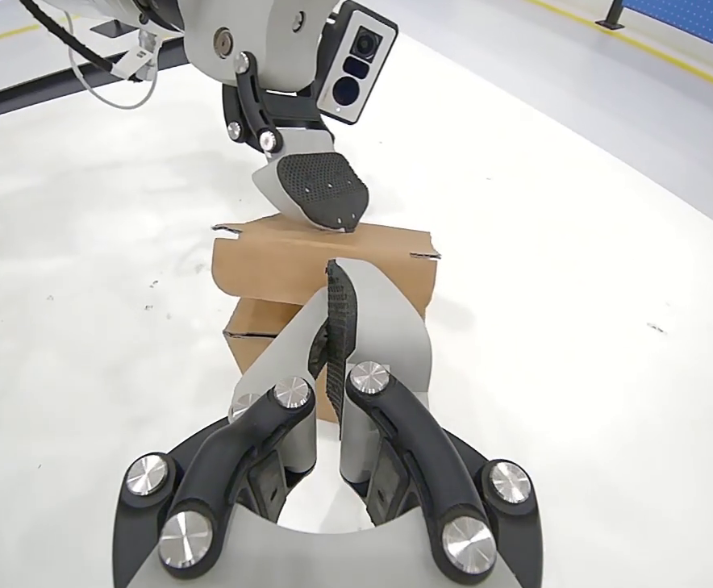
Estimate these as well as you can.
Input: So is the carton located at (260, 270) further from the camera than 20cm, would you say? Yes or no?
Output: No
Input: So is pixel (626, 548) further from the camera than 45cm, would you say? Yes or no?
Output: No
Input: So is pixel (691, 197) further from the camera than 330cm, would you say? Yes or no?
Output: No
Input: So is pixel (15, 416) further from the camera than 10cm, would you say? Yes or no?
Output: Yes
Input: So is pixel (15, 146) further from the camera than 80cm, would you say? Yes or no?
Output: No
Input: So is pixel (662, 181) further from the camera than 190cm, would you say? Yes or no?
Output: No
